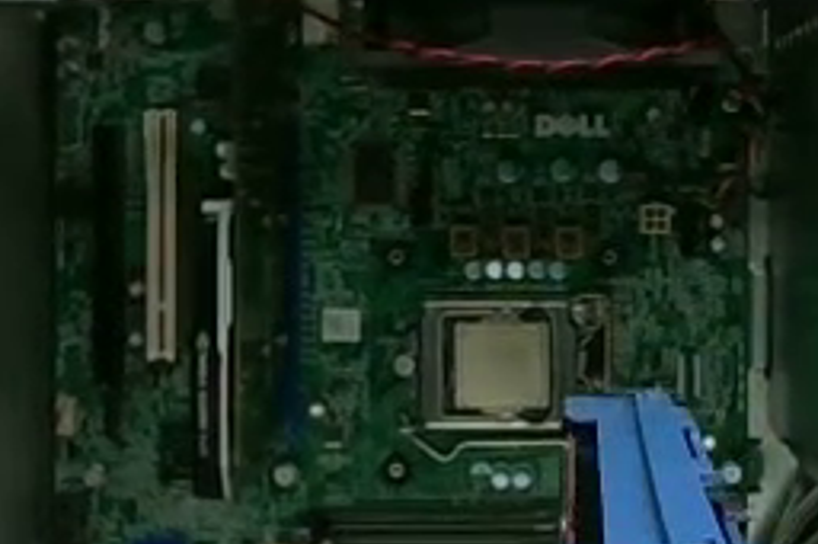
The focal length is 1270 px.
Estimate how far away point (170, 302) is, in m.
0.427
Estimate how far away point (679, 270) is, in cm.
44.8
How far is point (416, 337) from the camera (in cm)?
44.3
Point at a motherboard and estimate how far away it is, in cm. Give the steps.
Position in the image: (346, 267)
Edges: (55, 366), (749, 366)
Size in the image = 749 - 55 = 694 px
Physical size ≈ 24.2 cm
Distance = focal length · physical size / size in the image = 1270 · 24.2 / 694 = 44.3 cm
